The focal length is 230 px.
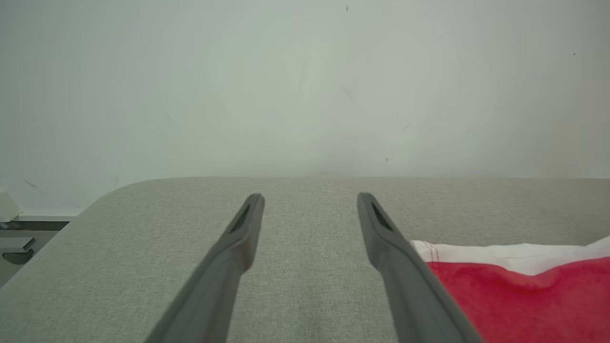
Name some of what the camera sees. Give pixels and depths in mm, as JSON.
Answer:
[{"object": "garment", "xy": [519, 296], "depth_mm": 180}]

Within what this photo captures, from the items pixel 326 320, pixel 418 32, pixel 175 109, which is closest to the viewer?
pixel 326 320

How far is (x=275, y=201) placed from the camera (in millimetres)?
307

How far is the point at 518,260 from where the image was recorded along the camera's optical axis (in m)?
0.21

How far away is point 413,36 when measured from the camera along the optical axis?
482mm

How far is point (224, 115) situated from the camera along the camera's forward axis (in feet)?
1.80

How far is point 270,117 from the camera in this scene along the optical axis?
1.825 ft

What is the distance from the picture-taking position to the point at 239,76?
50.7 centimetres

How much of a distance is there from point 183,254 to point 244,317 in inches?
3.75

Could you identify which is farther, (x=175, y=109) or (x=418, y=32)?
(x=175, y=109)

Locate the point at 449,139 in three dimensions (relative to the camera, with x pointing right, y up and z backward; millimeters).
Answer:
(382, 71, -609)

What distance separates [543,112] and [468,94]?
231 mm

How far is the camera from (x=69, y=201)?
65.2 cm

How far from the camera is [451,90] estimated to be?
54.3cm

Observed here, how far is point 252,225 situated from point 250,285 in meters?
0.14

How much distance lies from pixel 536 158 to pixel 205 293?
0.92 meters

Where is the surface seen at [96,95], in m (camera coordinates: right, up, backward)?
(-0.465, 0.161, -0.510)

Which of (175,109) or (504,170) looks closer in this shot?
(175,109)
